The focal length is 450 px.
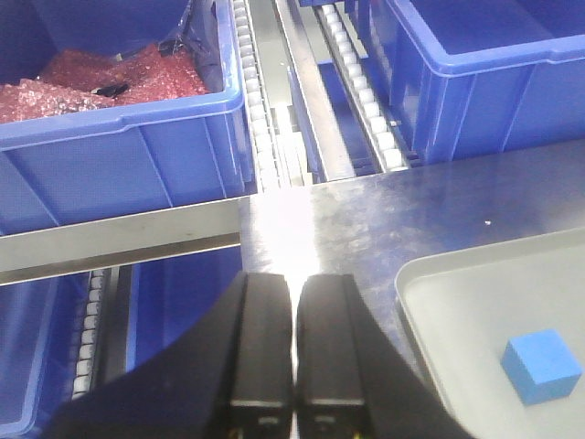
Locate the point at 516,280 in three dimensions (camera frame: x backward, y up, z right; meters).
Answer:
(-0.397, -0.073, 0.205)

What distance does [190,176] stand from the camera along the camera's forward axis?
0.506 m

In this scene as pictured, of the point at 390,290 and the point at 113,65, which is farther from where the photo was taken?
the point at 113,65

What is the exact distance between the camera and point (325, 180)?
539mm

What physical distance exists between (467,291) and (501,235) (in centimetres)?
8.3

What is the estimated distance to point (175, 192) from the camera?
0.526 m

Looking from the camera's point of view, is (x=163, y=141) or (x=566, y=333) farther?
(x=163, y=141)

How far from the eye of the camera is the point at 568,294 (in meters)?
0.384

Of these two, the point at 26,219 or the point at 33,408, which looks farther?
the point at 33,408

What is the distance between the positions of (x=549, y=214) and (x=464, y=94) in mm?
146

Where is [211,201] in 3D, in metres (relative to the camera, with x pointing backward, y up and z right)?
(-0.549, -0.006, -0.084)

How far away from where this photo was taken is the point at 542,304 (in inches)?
14.93

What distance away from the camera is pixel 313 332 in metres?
0.094

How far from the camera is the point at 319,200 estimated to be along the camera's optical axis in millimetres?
505

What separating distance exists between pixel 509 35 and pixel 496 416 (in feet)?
2.131

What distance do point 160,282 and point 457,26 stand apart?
2.651 ft

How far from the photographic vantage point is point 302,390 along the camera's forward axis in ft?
0.260

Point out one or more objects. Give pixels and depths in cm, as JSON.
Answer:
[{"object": "blue block", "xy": [541, 365], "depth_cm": 30.5}]
